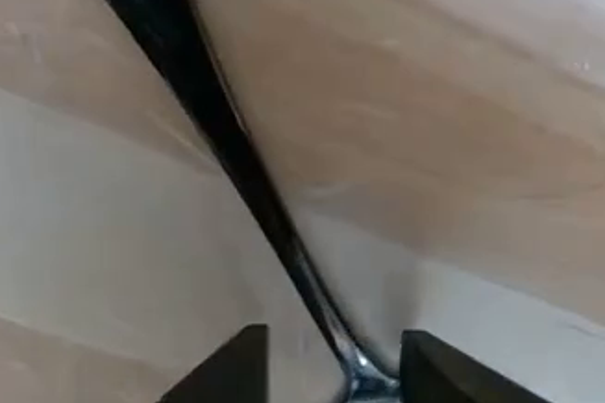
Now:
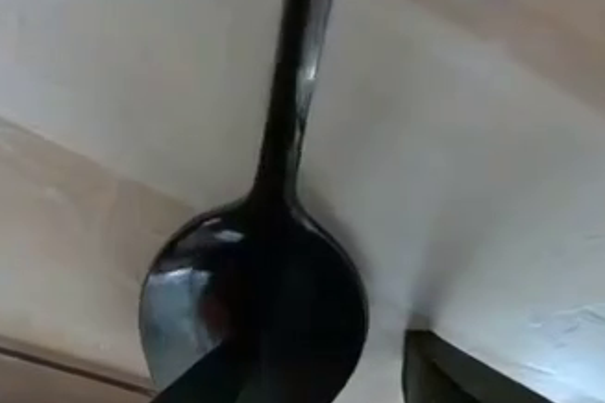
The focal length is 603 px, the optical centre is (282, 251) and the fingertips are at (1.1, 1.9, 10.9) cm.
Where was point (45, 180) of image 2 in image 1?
[11, 355]
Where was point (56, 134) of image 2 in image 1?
[24, 318]
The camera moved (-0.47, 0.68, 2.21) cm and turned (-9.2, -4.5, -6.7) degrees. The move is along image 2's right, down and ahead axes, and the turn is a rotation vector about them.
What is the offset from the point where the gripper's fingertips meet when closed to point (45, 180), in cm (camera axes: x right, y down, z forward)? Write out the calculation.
In image 1: (11, 355)
Lens distortion: small
Corrected for the turn = (11, 355) rotated by (9.2, 4.5, 6.7) degrees = (64, 227)
Parallax in y = 227 - 180 = 47 px
Pixels from centre = 227 - 251 = -24 px
Depth = (focal length × move down - pixels from centre × move ahead) / parallax = (603 × 0.68 - (-24) × 2.21) / 47 = (410.04 - (-53.04)) / 47 = 463.08 / 47 = 9.9 cm
Right of the camera = (x - centre x) × depth / focal length = (45 - 282) × 9.9 / 603 = -3.9 cm
Down from the camera = (y - centre y) × depth / focal length = (180 - 251) × 9.9 / 603 = -1.2 cm
From the fingertips = (right, down, depth) - fingertips = (-3.9, -1.2, 9.9) - (1.1, 1.9, 10.9) = (-5.0, -3.1, -1.0) cm
If I closed now, would that point be between the fingertips? no
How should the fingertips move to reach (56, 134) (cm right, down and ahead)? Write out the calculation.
In image 1: (24, 318)
Lens distortion: small
Corrected for the turn = (24, 318) rotated by (9.2, 4.5, 6.7) degrees = (78, 194)
Parallax in y = 194 - 134 = 60 px
Pixels from centre = 194 - 251 = -57 px
Depth = (focal length × move down - pixels from centre × move ahead) / parallax = (603 × 0.68 - (-57) × 2.21) / 60 = (410.04 - (-125.97)) / 60 = 536.01 / 60 = 8.9 cm
Right of the camera = (x - centre x) × depth / focal length = (56 - 282) × 8.9 / 603 = -3.3 cm
Down from the camera = (y - centre y) × depth / focal length = (134 - 251) × 8.9 / 603 = -1.7 cm
From the fingertips = (right, down, depth) - fingertips = (-3.3, -1.7, 8.9) - (1.1, 1.9, 10.9) = (-4.4, -3.6, -2.0) cm
If I closed now, would that point be between the fingertips? no
